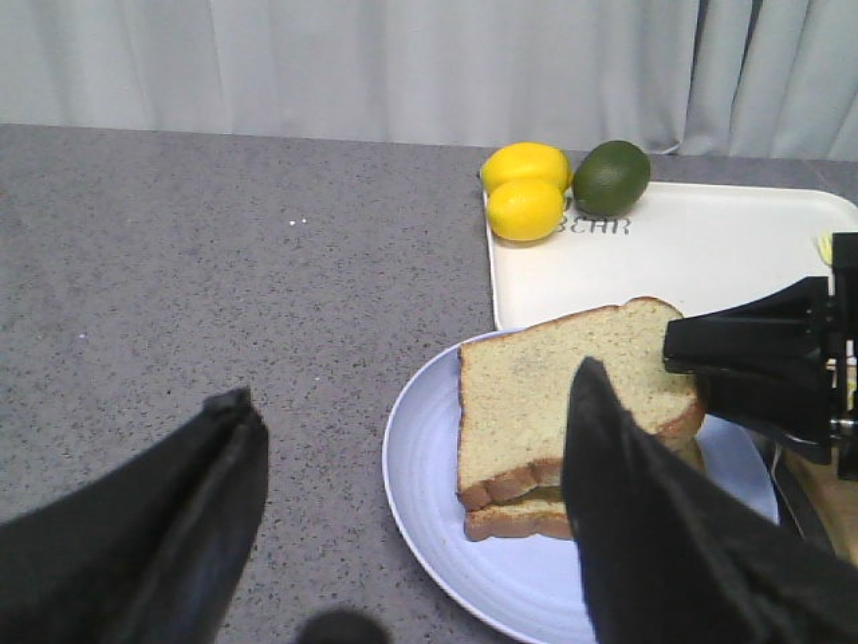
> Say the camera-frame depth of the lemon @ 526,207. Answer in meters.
0.58 meters.
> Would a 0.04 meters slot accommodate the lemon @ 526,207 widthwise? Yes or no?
No.
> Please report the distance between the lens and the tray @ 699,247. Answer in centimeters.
62 centimeters.
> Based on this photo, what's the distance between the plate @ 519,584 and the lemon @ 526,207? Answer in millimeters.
325 millimeters.
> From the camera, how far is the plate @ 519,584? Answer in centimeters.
35 centimeters.
